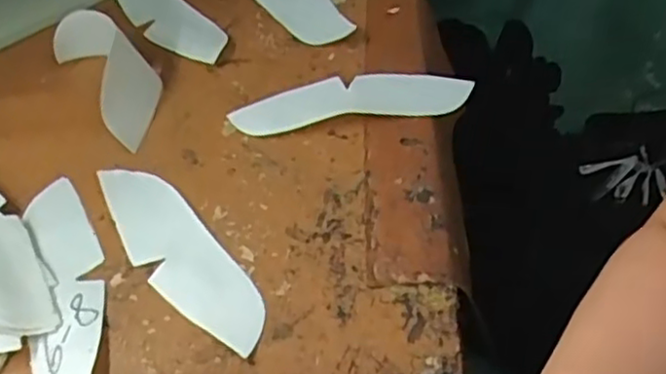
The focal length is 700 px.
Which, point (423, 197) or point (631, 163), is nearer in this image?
point (423, 197)

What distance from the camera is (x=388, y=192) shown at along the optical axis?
0.516 meters

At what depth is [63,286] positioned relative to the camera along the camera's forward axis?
0.496m

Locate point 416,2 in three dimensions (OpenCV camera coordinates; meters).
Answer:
(0.080, -0.178, 0.676)

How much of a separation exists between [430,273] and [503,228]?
2.474ft

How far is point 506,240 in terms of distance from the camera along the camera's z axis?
118.4 cm

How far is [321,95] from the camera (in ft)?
1.927

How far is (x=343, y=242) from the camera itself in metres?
0.498

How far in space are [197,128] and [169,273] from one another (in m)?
0.148

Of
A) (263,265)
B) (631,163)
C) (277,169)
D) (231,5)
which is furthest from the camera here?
(631,163)

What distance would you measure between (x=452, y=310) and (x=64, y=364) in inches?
10.03

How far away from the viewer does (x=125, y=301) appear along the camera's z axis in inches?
19.16

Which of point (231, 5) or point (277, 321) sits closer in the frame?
point (277, 321)

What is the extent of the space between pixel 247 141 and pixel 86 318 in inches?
7.39

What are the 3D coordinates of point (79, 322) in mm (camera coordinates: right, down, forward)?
(-172, 92, 474)

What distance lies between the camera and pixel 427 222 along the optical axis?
0.498m

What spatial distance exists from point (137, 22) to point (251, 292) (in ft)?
1.185

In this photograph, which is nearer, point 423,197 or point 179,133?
point 423,197

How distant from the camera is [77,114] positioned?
60.5 cm

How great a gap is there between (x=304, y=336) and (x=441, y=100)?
236 millimetres

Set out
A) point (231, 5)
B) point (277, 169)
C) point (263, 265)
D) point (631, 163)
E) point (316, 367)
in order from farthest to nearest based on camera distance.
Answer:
point (631, 163) > point (231, 5) > point (277, 169) > point (263, 265) > point (316, 367)

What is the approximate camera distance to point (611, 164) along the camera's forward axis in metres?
1.193

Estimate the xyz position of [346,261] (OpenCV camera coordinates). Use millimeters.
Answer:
(9, 52, 488)
